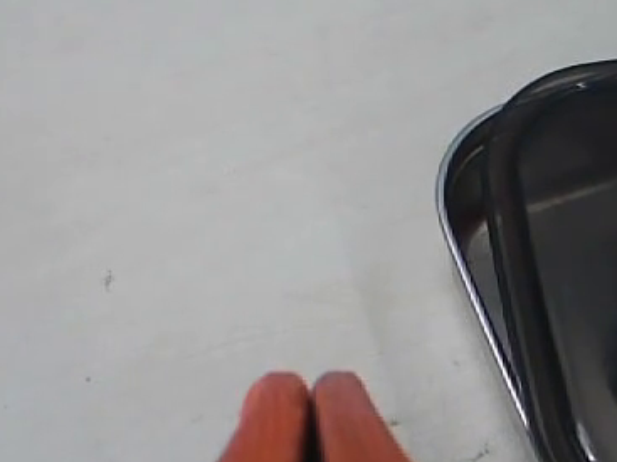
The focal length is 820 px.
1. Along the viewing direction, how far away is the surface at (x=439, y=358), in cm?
I'd say 30.2 cm.
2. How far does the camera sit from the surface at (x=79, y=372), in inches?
About 12.0 in from the camera.
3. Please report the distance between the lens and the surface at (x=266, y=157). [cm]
33.8 cm.
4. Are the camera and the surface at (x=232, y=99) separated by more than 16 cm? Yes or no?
yes
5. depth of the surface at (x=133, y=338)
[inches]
12.1 in, roughly.
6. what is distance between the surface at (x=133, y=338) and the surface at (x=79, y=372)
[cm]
Just about 2.2 cm.
